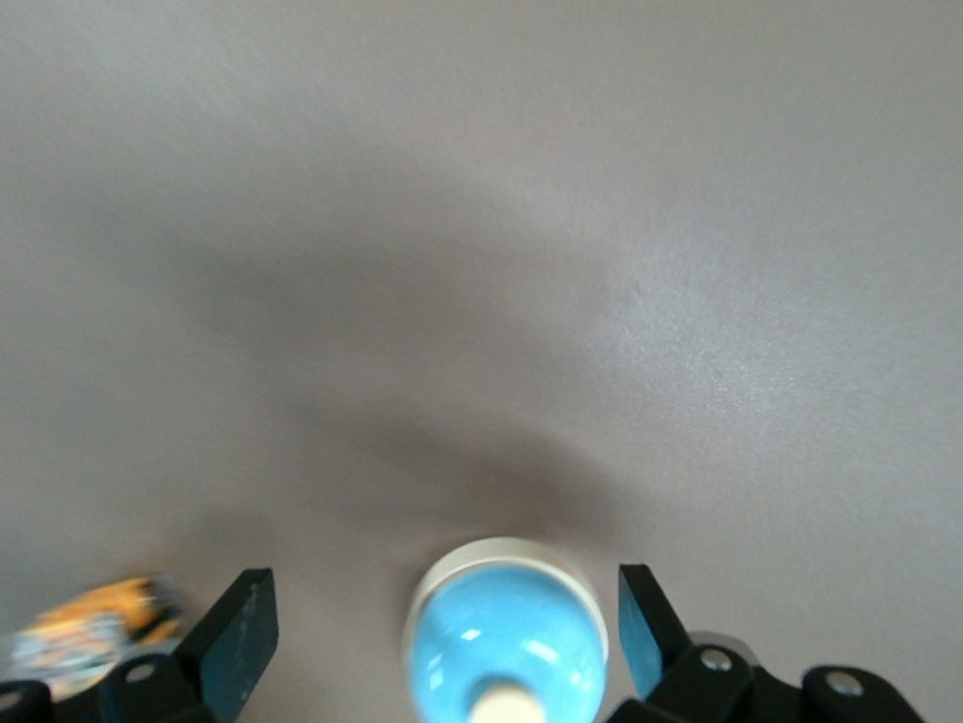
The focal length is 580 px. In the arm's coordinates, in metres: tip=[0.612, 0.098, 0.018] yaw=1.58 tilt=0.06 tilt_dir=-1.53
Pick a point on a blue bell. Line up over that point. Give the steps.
Blue bell: pixel (509, 633)
Going straight down, the gripper lands at: (452, 552)
Error right in the image ≈ 0.018 m
Error up in the image ≈ -0.010 m
Image right, in the arm's axes = (cos(yaw), sin(yaw)) = (cos(1.58), sin(1.58)) = (-0.009, 1.000)
Image up, in the arm's axes = (-sin(yaw), cos(yaw)) = (-1.000, -0.009)
Move = error right × image right + error up × image up = 0.018 × (-0.009, 1.000) + (-0.010) × (-1.000, -0.009) = (0.010, 0.018) m
Goal = tip + move = (0.612, 0.098) + (0.010, 0.018) = (0.622, 0.116) m
Length of the move = √(0.010² + 0.018²) = 0.021 m
Already lined up (within 0.02 m)? 0.021 ≥ 0.02, so no
